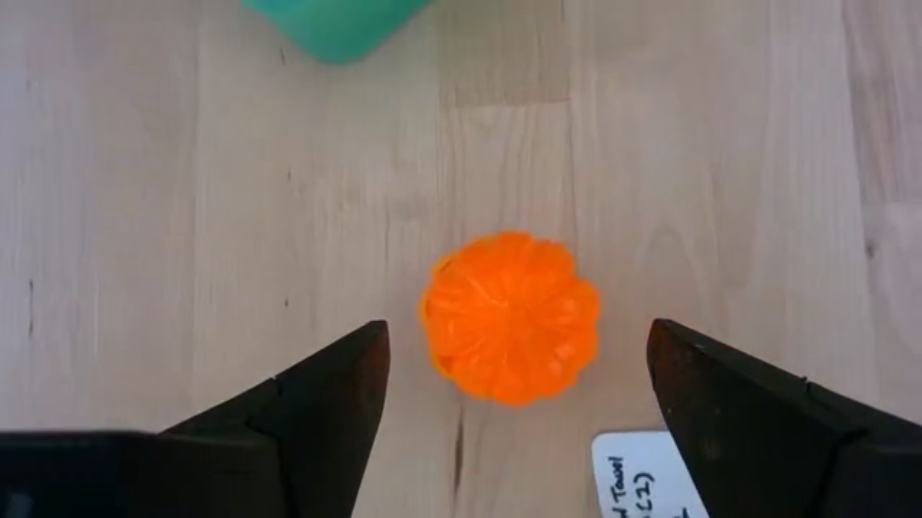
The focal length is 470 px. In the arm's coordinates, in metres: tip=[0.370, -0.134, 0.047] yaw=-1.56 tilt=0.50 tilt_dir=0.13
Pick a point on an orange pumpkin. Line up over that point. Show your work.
Orange pumpkin: at (510, 307)
Going straight down, the gripper lands at: (506, 343)
Error right in the picture: about 0.001 m
Error up in the picture: about 0.010 m
Picture right, in the arm's axes = (cos(yaw), sin(yaw)) = (cos(-1.56), sin(-1.56)) = (0.011, -1.000)
Picture up, in the arm's axes = (-sin(yaw), cos(yaw)) = (1.000, 0.011)
Move = error right * picture right + error up * picture up = 0.001 * (0.011, -1.000) + 0.010 * (1.000, 0.011) = (0.010, -0.001) m
Goal = tip + move = (0.370, -0.134) + (0.010, -0.001) = (0.380, -0.135) m
Length of the move = sqrt(0.010^2 + (-0.001)^2) = 0.010 m
Already lined up (within 0.02 m)? 0.010 < 0.02, so yes
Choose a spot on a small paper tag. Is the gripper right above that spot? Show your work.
Small paper tag: at (644, 484)
Going straight down, the gripper lands at: (506, 343)
Error right in the picture: about 0.041 m
Error up in the picture: about -0.041 m
Picture right, in the arm's axes = (cos(yaw), sin(yaw)) = (cos(-1.56), sin(-1.56)) = (0.011, -1.000)
Picture up, in the arm's axes = (-sin(yaw), cos(yaw)) = (1.000, 0.011)
Move = error right * picture right + error up * picture up = 0.041 * (0.011, -1.000) + (-0.041) * (1.000, 0.011) = (-0.041, -0.041) m
Goal = tip + move = (0.370, -0.134) + (-0.041, -0.041) = (0.329, -0.175) m
Length of the move = sqrt((-0.041)^2 + (-0.041)^2) = 0.058 m
Lined up (within 0.02 m)? 0.058 >= 0.02, so no
